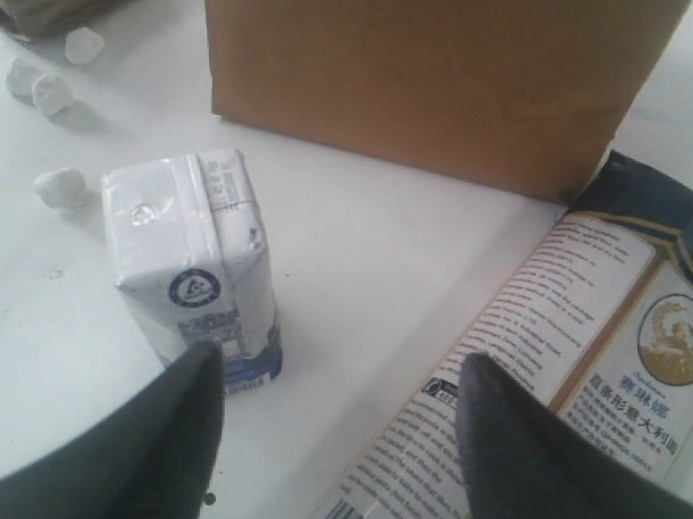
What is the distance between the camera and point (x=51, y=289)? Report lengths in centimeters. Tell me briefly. Point (x=51, y=289) has a depth from the camera of 26.4cm.
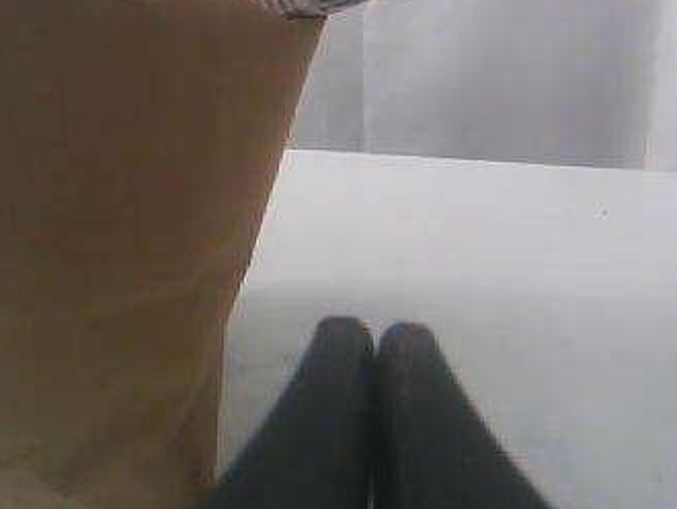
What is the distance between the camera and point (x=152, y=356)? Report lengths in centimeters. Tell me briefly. Point (x=152, y=356) has a depth from the camera of 41.6cm.
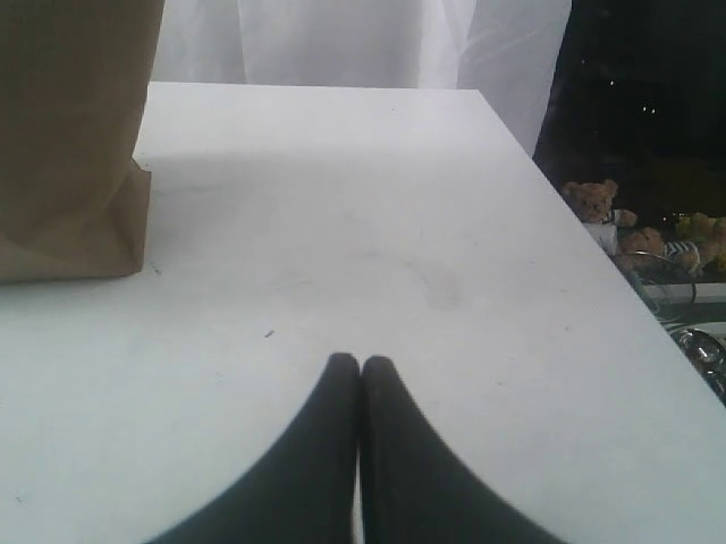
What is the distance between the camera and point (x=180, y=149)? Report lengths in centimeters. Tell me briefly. Point (x=180, y=149) has a depth from the camera of 53.7cm.
